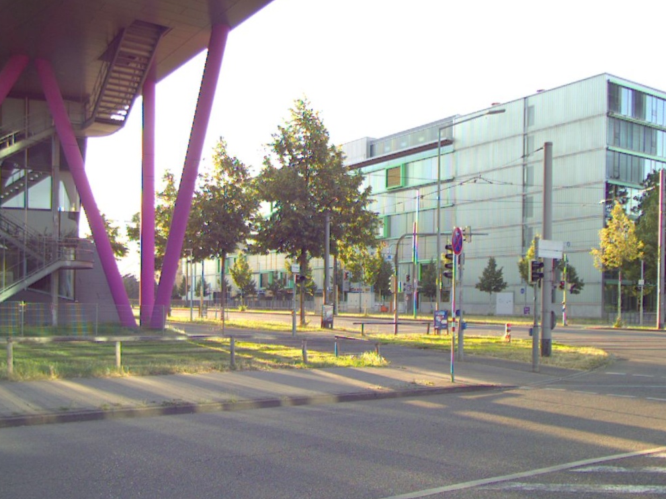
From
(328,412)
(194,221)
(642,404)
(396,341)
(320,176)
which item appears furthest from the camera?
(194,221)

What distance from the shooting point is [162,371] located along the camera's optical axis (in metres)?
12.9

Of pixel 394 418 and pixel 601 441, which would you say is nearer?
pixel 601 441

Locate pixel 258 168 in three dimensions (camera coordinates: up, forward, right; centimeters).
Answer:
(472, 4085, -468)

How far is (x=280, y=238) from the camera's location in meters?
41.1

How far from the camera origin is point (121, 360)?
15298mm

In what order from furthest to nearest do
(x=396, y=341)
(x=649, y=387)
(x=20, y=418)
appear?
(x=396, y=341), (x=649, y=387), (x=20, y=418)

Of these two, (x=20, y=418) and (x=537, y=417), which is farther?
(x=537, y=417)

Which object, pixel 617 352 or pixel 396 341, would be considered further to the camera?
pixel 396 341

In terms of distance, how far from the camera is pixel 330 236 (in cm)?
4066

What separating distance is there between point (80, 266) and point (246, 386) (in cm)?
2862

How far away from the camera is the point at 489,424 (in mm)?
8972

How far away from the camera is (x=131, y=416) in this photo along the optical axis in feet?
28.9

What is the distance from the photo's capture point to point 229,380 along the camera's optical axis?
12131mm

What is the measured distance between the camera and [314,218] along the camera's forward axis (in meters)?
38.2

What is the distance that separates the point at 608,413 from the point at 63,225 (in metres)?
31.0

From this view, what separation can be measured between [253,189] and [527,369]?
1076 inches

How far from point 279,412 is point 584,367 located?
1176 centimetres

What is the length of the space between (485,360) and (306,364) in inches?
242

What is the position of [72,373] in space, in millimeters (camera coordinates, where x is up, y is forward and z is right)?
(-2277, 12212, -5029)

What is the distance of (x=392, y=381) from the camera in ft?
43.2

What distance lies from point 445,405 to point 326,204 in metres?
29.2

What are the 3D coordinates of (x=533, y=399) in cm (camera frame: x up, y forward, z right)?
(-249, 1159, 340)
